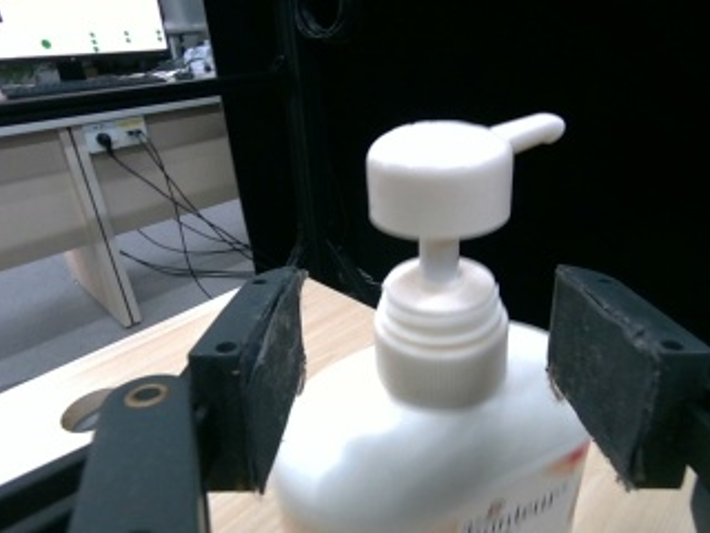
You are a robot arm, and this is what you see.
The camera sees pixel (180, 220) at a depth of 171 centimeters.
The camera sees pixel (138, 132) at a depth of 152 centimeters.
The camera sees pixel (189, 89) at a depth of 117 centimeters.
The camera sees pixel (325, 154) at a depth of 140 centimeters.
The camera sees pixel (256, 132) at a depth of 137 centimeters.
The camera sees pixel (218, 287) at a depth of 187 centimeters.
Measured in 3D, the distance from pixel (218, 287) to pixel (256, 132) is 72 centimeters.
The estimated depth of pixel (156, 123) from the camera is 155 centimeters.
